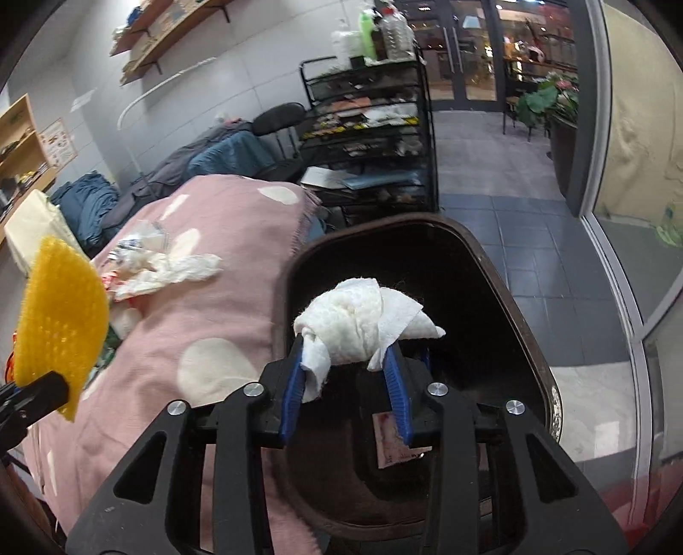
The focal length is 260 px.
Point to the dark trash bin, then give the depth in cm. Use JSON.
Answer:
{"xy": [469, 313], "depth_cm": 26.6}

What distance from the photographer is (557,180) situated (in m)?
1.386

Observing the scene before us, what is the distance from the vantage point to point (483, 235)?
1165 mm

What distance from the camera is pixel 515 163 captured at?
1.787 metres

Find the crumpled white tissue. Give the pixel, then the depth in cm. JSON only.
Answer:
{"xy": [363, 320], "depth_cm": 12.3}

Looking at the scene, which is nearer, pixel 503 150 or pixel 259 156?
pixel 259 156

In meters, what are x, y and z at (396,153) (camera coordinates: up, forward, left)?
(0.299, 0.588, -0.123)

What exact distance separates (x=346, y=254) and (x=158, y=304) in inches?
8.56

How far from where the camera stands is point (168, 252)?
0.272 meters

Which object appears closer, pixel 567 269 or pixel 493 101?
pixel 567 269

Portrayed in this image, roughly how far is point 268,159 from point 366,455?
1344mm

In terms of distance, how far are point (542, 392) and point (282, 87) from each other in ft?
4.807

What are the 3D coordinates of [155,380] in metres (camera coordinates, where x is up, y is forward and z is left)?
(-0.077, 0.144, 0.141)

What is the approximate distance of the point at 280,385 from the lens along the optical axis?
0.080 m

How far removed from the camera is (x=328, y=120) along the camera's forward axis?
624 mm

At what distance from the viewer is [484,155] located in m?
1.986

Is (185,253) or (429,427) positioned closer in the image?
(429,427)

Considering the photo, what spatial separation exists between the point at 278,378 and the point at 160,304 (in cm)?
19.3

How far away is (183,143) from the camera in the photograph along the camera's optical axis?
1.450m
